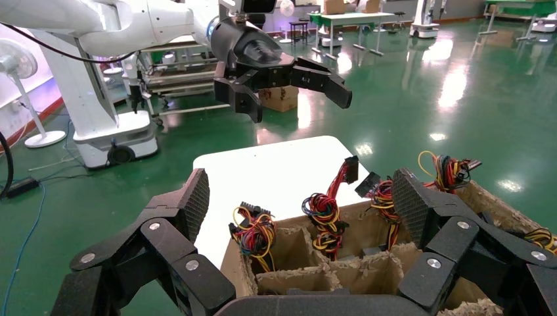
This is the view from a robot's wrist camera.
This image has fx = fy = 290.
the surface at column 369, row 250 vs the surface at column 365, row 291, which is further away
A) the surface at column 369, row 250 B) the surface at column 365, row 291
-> A) the surface at column 369, row 250
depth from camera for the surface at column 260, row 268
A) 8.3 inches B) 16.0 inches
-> B) 16.0 inches
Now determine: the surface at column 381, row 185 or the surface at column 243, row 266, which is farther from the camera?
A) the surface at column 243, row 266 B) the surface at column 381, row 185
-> B) the surface at column 381, row 185
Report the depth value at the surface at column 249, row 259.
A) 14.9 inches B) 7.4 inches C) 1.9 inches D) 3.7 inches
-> A) 14.9 inches
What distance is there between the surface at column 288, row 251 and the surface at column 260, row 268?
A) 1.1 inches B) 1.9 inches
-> B) 1.9 inches
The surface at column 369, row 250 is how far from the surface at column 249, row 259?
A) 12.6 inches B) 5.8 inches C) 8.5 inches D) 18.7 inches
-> C) 8.5 inches
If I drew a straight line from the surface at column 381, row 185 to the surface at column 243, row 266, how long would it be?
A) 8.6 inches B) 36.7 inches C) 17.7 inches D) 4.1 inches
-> A) 8.6 inches
